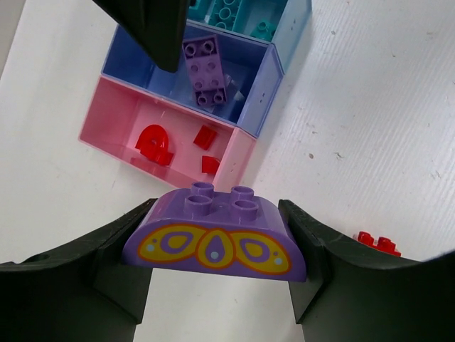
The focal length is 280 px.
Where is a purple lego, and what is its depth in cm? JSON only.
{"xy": [201, 229], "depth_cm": 8.7}
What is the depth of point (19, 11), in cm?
42.8
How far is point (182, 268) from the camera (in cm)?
8.8
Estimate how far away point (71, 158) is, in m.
0.390
